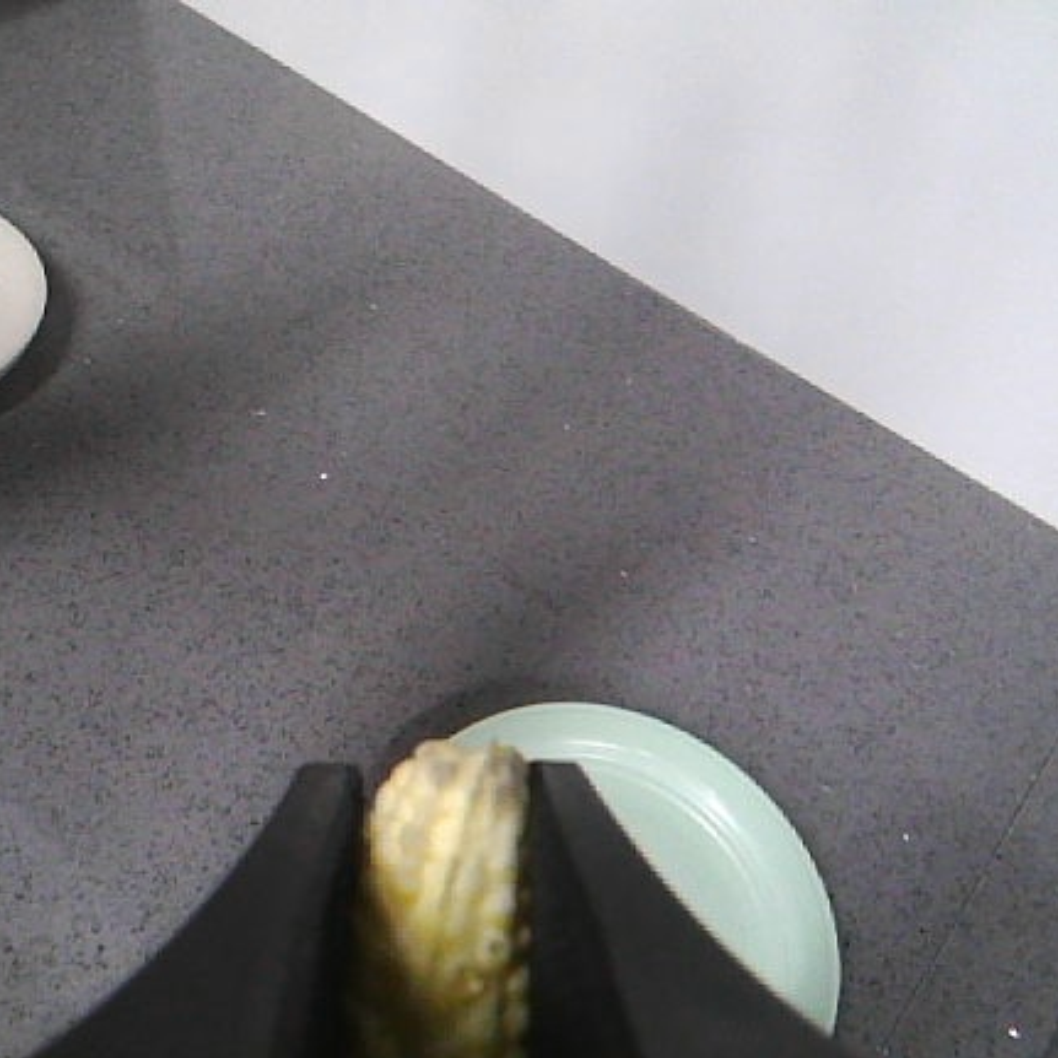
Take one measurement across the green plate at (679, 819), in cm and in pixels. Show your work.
Actual size ≈ 15.9 cm
Endpoints: (534, 704), (836, 944)
Apparent size = √((836 - 534)² + (944 - 704)²) = 386 px
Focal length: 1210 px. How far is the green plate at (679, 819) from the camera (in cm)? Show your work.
Distance from the camera = focal length · actual size / apparent size = 1210 · 15.9 / 386 = 49.8 cm
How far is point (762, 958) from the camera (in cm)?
51.1
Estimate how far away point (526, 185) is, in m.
0.821
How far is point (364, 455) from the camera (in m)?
0.670
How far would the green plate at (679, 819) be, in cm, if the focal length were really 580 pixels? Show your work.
Distance from the camera = focal length · actual size / apparent size = 580 · 15.9 / 386 = 23.9 cm
